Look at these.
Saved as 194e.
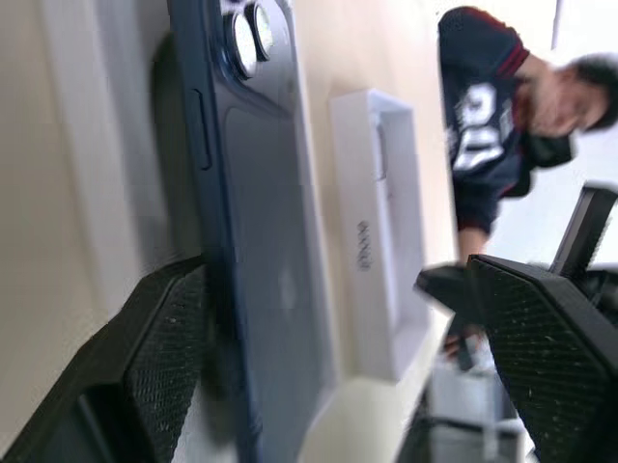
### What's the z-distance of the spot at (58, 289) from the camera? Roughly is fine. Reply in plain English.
It's roughly 4 inches from the lens.

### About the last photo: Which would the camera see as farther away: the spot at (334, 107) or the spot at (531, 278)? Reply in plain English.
The spot at (334, 107), it's more distant.

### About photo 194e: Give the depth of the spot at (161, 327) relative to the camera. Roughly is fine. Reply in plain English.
About 3 inches.

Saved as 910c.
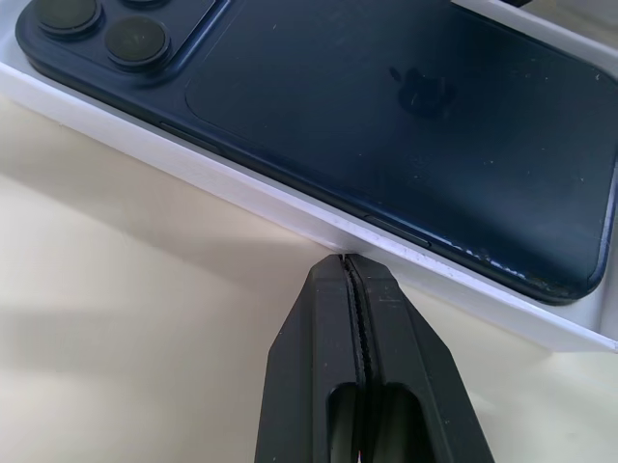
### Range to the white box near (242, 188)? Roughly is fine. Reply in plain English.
4 inches.

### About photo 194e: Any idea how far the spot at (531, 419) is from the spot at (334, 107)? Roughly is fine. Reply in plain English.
Somewhere around 9 inches.

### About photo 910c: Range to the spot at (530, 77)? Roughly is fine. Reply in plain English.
Estimated at 4 inches.

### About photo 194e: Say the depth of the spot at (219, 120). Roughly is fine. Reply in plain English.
Looks like 4 inches.

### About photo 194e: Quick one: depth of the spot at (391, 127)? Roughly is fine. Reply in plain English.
Estimated at 13 inches.

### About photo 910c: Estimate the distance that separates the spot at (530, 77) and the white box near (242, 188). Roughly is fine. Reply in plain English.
That's roughly 3 inches.

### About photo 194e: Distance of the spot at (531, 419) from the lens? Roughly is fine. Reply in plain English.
Close to 3 inches.

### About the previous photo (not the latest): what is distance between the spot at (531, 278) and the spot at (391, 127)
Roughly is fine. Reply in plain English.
They're about 11 inches apart.

